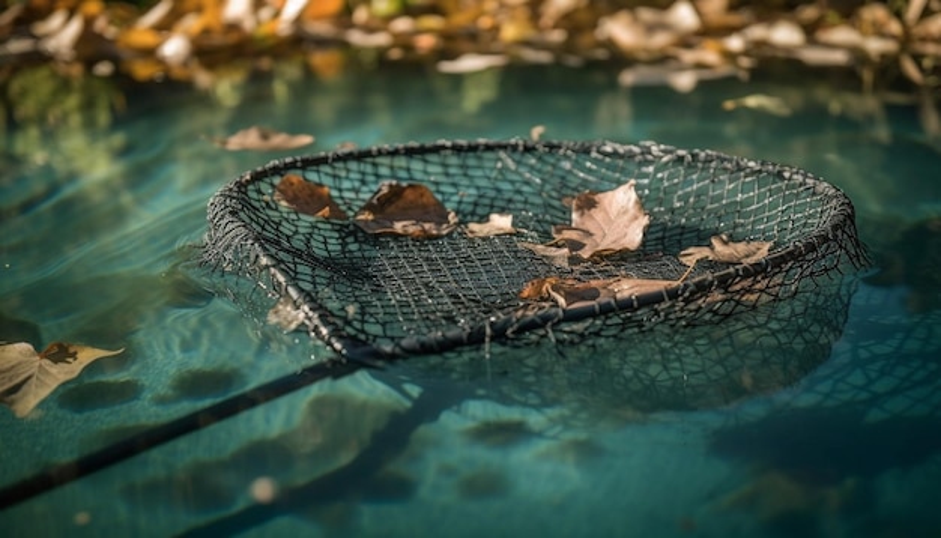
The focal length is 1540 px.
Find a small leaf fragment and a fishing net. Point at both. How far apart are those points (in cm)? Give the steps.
Small leaf fragment: at (590, 289), depth ≈ 95.2 cm
Fishing net: at (495, 266), depth ≈ 102.8 cm
Difference in the image plane ≈ 5.9 cm
Depth difference = 102.8 - 95.2 = 7.6 cm
Distance = √(difference in the image plane² + depth difference²) = √(5.9² + 7.6²) = 9.6 cm
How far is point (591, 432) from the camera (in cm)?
89.3
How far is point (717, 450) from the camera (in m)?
0.872
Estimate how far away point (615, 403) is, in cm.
91.6
